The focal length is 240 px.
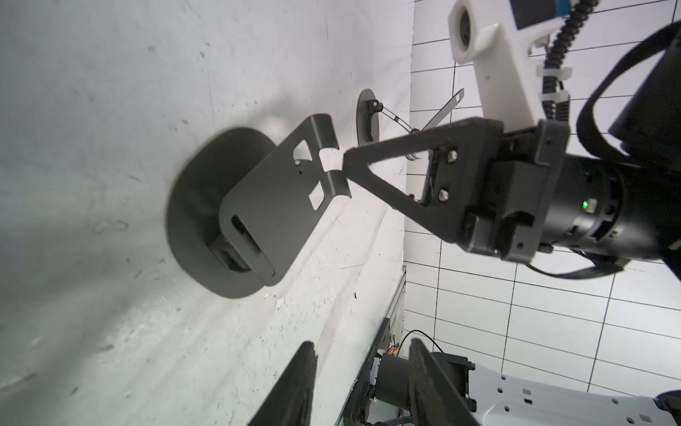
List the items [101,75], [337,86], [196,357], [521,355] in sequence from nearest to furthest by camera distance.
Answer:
1. [101,75]
2. [196,357]
3. [337,86]
4. [521,355]

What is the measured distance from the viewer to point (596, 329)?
511 mm

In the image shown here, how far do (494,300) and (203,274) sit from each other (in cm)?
64.6

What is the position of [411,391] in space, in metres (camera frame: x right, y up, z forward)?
(0.022, -0.061, 0.089)

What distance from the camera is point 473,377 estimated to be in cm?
33.1

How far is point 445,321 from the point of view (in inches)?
24.96

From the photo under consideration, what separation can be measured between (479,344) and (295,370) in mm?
689

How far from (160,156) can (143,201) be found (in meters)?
0.017

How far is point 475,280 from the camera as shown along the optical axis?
58.5 cm

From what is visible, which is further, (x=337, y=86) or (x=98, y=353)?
(x=337, y=86)

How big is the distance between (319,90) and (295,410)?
0.186 meters

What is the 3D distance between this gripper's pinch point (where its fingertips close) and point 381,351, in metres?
0.363

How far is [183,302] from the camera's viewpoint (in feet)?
0.335

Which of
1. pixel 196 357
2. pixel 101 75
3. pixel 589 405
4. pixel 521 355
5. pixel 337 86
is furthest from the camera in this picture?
pixel 521 355

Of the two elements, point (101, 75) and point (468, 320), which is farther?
point (468, 320)

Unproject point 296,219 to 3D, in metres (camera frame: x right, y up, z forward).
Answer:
(-0.032, -0.003, 0.138)

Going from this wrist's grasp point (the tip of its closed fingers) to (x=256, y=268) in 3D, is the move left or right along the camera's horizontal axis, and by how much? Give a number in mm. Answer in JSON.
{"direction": "left", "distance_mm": 47}

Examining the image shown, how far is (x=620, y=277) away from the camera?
47.8 cm

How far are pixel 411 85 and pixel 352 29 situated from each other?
377 millimetres

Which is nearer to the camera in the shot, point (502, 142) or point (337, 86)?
point (502, 142)

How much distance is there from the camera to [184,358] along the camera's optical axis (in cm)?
10.5

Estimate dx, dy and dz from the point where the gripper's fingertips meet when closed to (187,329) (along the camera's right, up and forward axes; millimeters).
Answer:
(-73, 3, 9)

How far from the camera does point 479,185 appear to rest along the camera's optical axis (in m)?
0.128

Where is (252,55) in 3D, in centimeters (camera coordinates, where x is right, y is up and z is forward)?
(-5.2, 7.7, 12.4)

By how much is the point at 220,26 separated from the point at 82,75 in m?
0.059

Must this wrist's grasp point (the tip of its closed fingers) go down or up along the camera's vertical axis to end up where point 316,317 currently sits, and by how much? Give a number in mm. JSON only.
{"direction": "down", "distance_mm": 37}

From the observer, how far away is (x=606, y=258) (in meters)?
0.143
